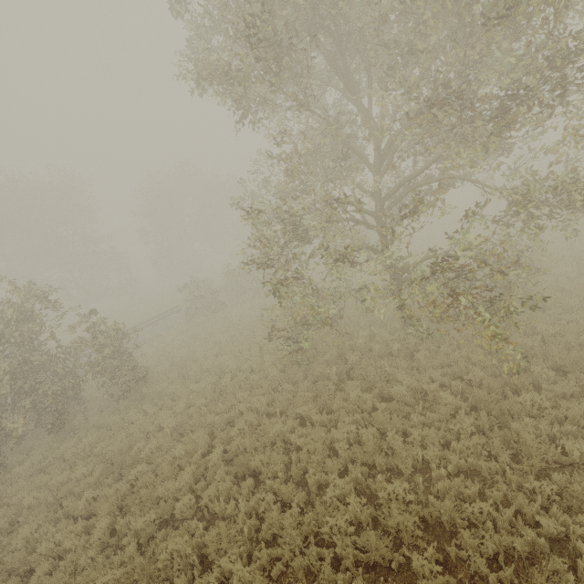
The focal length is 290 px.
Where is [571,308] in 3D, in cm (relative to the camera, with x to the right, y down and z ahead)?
(953, 57, 995)

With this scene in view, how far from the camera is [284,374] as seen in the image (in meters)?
11.5

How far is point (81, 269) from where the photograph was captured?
98.4 ft

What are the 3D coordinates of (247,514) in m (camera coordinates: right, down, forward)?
(-1.05, 5.28, 6.95)

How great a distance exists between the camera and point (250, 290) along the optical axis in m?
24.1

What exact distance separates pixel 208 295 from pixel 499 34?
1978 cm

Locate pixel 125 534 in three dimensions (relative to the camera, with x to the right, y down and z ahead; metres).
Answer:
(-4.15, 6.04, 7.29)

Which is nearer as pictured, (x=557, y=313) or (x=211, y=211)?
(x=557, y=313)

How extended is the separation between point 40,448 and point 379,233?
15464 millimetres

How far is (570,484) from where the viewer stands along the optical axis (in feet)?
16.4

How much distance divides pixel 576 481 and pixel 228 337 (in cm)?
1420

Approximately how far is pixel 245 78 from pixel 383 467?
1001 centimetres

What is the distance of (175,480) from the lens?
28.2ft

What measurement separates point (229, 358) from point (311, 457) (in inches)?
313

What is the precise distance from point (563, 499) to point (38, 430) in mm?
18428

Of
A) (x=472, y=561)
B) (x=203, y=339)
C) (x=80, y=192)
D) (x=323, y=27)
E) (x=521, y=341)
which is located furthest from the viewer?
(x=80, y=192)

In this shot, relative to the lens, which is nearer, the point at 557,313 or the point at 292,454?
the point at 292,454

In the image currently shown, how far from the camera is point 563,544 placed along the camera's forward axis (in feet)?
15.9

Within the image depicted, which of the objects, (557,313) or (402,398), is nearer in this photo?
(402,398)

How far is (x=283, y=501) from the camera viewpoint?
7.00 metres

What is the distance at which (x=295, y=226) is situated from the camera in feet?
30.6

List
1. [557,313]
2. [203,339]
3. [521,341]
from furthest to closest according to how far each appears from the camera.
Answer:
1. [203,339]
2. [557,313]
3. [521,341]

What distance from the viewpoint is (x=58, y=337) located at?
101ft
